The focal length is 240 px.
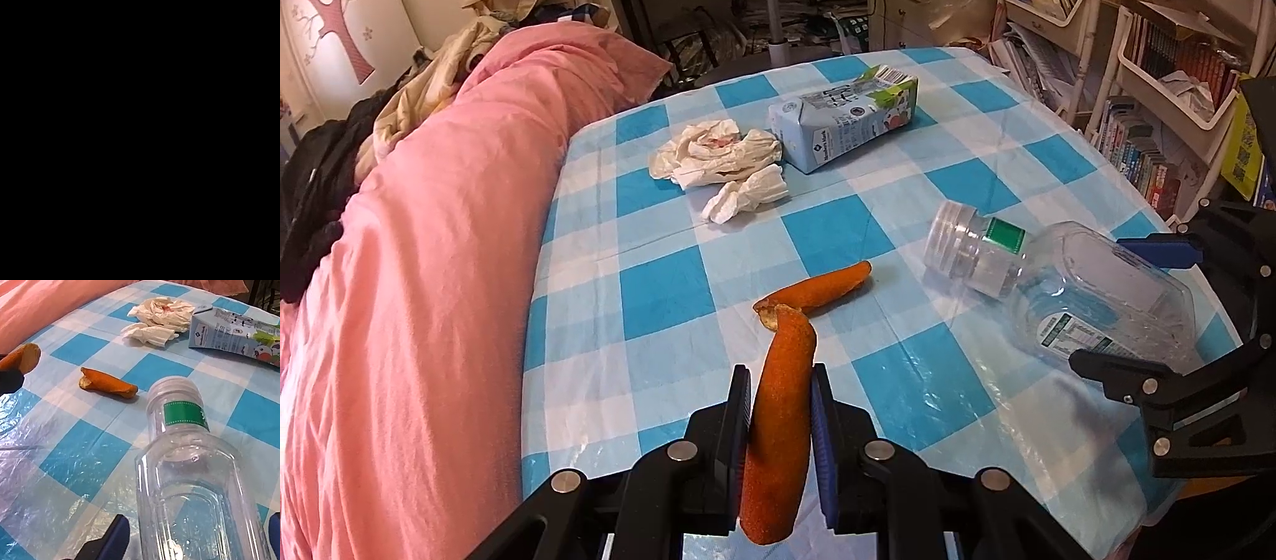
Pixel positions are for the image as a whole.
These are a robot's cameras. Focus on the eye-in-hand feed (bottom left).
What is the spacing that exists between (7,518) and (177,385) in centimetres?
15.8

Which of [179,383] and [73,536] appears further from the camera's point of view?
[179,383]

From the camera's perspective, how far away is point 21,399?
230 mm

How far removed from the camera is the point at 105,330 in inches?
11.95

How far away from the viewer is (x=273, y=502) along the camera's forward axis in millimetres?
140

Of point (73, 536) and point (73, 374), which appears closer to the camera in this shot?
point (73, 536)

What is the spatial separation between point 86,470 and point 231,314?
0.736 ft

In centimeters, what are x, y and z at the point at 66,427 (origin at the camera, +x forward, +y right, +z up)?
(20.0, -6.5, -0.4)

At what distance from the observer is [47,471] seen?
0.566 feet

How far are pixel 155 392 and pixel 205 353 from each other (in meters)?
0.13

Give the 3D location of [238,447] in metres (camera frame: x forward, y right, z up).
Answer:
(0.173, 0.077, -0.021)

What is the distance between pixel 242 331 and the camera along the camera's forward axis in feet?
0.74

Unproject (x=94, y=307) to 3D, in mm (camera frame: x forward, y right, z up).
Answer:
(355, -82, 185)

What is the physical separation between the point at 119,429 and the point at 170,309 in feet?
0.62

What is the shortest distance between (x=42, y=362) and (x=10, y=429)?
99mm

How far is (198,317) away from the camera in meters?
0.23

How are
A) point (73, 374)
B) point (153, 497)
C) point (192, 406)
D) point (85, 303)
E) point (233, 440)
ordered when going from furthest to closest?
point (85, 303) → point (73, 374) → point (233, 440) → point (192, 406) → point (153, 497)

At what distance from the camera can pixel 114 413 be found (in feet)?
0.68

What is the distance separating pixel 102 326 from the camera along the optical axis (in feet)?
1.02

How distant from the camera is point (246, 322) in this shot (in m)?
0.24

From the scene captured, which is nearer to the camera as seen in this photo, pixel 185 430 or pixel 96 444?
pixel 185 430

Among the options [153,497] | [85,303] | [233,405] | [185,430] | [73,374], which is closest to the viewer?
[153,497]

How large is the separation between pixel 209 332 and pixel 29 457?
8.36 inches
